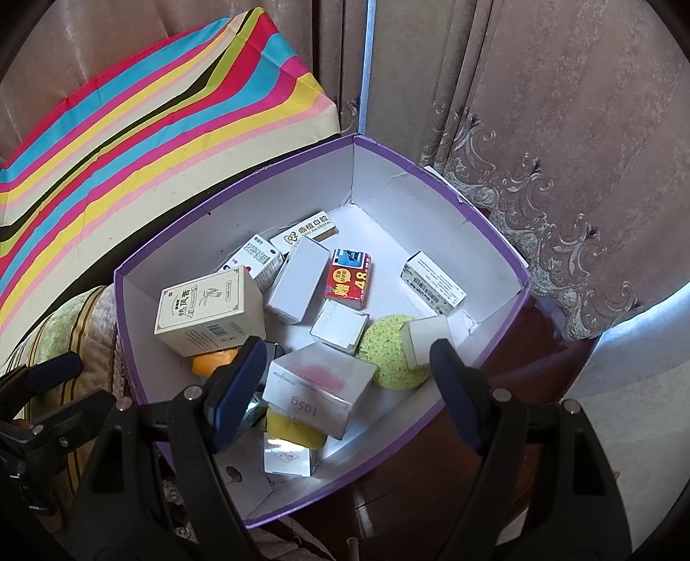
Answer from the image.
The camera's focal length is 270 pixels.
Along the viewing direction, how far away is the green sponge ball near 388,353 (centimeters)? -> around 25.2 cm
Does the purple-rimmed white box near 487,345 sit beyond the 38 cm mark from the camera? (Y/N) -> N
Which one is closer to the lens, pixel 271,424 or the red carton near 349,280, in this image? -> pixel 271,424
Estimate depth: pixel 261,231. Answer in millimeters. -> around 295 mm
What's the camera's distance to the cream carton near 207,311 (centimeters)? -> around 19.3 cm
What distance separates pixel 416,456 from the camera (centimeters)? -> around 71.8 cm
